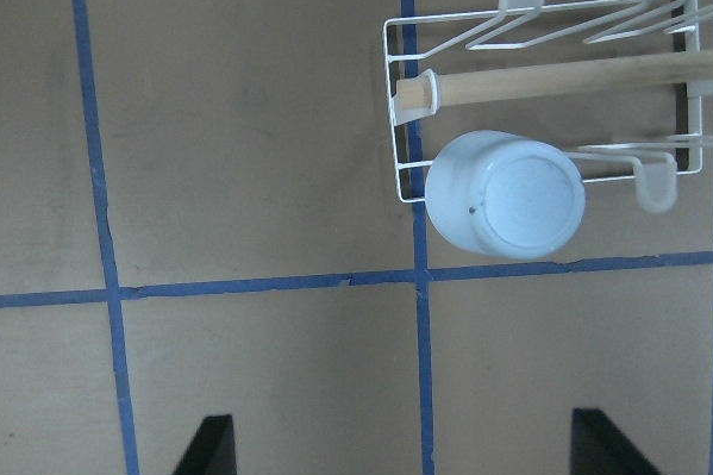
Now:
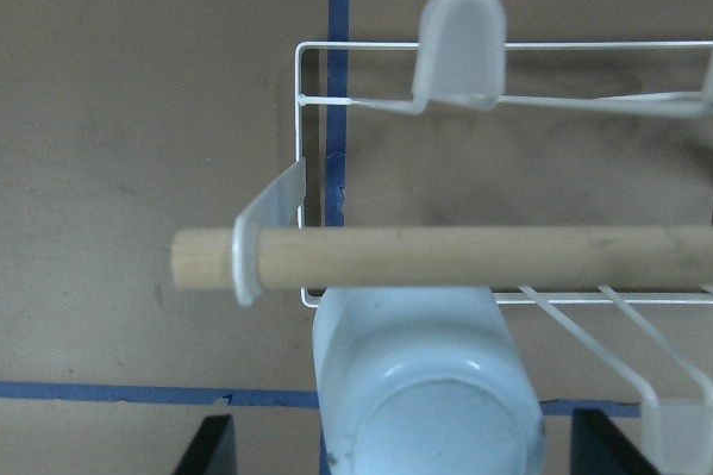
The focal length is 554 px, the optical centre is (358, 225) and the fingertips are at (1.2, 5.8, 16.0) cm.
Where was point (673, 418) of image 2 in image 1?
[651, 171]
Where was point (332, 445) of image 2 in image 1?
[472, 201]
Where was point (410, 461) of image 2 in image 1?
[514, 205]
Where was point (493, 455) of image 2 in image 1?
[558, 199]
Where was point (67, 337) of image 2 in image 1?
[231, 244]
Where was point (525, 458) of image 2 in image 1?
[575, 199]
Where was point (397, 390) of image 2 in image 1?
[504, 165]
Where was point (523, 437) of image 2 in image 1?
[573, 186]
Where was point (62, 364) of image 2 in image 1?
[229, 265]
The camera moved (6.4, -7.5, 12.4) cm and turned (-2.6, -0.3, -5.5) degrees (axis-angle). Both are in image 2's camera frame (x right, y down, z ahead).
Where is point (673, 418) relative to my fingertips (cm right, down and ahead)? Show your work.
Match in image 1: (651, 171)
Lens distortion: small
Corrected for the turn = (651, 171) rotated by (2.6, 0.3, 5.5) degrees = (661, 174)
Parallax in y = 174 − 418 = -244 px
Pixels from centre = 174 − 225 = -51 px
Depth = (focal length × move down − pixels from centre × move ahead) / parallax = (554 × (-7.5) − (-51) × 12.4) / (-244) = (-4155 − (-632.4)) / (-244) = -3522.6 / (-244) = 14.4 cm
Right of the camera = (x − centre x) × depth / focal length = (673 − 358) × 14.4 / 554 = 8.2 cm
Down from the camera = (y − centre y) × depth / focal length = (418 − 225) × 14.4 / 554 = 5.0 cm
From the fingertips = (right, down, depth) − fingertips = (8.2, 5.0, 14.4) − (1.2, 5.8, 16.0) = (7.0, -0.8, -1.6) cm
Between the fingers? no
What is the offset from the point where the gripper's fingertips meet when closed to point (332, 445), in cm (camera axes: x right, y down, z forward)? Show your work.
Match in image 1: (472, 201)
Lens distortion: small
Corrected for the turn = (472, 201) rotated by (2.6, 0.3, 5.5) degrees = (478, 187)
Parallax in y = 187 − 445 = -258 px
Pixels from centre = 187 − 225 = -38 px
Depth = (focal length × move down − pixels from centre × move ahead) / parallax = (554 × (-7.5) − (-38) × 12.4) / (-258) = (-4155 − (-471.2)) / (-258) = -3683.8 / (-258) = 14.3 cm
Right of the camera = (x − centre x) × depth / focal length = (332 − 358) × 14.3 / 554 = -0.7 cm
Down from the camera = (y − centre y) × depth / focal length = (445 − 225) × 14.3 / 554 = 5.7 cm
From the fingertips = (right, down, depth) − fingertips = (-0.7, 5.7, 14.3) − (1.2, 5.8, 16.0) = (-1.9, -0.1, -1.7) cm
Between the fingers? yes
